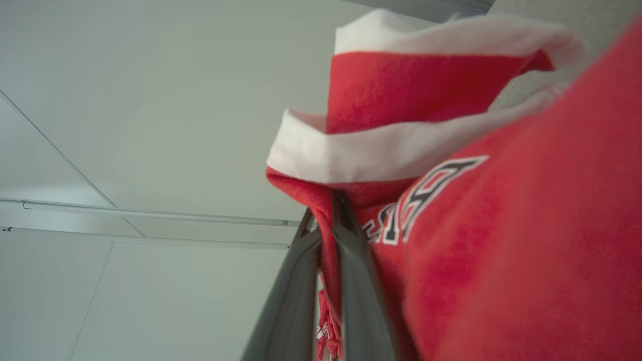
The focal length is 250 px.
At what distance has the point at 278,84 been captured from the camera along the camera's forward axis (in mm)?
559

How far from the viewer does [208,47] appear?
1.576 feet

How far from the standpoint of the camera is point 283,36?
46.9 centimetres

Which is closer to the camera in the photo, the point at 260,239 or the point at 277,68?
the point at 277,68

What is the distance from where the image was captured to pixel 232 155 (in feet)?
2.479

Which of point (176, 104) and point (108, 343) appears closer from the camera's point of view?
point (176, 104)

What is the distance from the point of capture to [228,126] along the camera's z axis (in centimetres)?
65.7

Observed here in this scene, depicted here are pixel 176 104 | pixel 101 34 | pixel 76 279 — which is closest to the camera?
pixel 101 34

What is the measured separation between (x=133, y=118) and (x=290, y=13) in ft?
1.588

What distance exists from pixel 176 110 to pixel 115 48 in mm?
169

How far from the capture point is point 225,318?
0.943 metres

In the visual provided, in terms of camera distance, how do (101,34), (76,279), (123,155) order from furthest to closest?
(76,279) → (123,155) → (101,34)

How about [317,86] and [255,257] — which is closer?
[317,86]

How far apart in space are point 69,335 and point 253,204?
31.00 inches

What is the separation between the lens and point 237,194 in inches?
37.31

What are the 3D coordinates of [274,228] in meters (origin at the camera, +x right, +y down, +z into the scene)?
(-0.216, 0.232, 1.166)

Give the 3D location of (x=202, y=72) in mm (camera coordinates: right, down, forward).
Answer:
(-255, -231, 527)

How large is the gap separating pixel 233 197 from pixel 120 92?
50.3cm

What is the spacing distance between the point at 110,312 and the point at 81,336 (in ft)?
0.355

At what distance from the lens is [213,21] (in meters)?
0.440

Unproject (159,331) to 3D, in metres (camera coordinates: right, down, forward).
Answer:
(-0.594, 0.559, 0.887)

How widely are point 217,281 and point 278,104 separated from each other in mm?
789

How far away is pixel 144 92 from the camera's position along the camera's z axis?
1.834 feet
